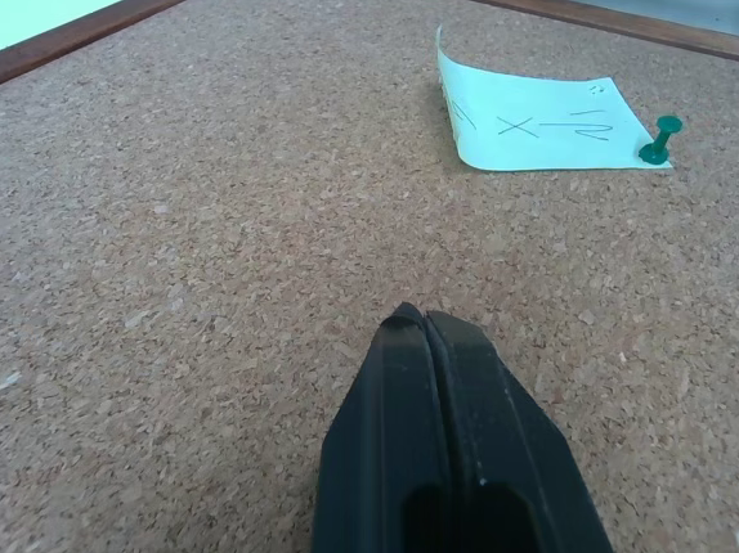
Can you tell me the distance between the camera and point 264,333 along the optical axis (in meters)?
0.107

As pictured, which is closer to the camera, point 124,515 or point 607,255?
point 124,515

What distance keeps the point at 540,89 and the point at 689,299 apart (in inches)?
3.71

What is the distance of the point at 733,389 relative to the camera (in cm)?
9.9

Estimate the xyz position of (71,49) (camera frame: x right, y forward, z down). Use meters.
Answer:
(-0.112, 0.193, -0.086)

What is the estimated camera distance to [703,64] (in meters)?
0.189

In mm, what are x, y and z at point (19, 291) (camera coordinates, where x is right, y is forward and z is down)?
(-78, 114, 3)

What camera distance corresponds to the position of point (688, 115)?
6.53 inches

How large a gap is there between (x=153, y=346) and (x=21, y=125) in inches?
4.06

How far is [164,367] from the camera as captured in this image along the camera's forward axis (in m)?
0.102

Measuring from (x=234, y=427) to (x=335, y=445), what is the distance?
0.095 ft

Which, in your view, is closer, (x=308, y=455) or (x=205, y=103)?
(x=308, y=455)

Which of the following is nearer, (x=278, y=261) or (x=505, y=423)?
(x=505, y=423)

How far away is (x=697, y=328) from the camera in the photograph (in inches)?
4.27

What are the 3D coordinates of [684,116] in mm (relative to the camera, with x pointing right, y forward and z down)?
(104, 165, -53)

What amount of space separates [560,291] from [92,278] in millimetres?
107

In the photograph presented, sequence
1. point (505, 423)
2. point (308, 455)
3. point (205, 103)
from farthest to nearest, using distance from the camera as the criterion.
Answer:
1. point (205, 103)
2. point (308, 455)
3. point (505, 423)

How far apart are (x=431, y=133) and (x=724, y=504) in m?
0.118

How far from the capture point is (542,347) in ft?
0.345

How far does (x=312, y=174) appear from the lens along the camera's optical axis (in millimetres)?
143

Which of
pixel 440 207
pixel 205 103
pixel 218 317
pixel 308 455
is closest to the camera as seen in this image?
pixel 308 455

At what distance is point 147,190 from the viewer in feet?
0.452

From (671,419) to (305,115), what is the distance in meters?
0.131
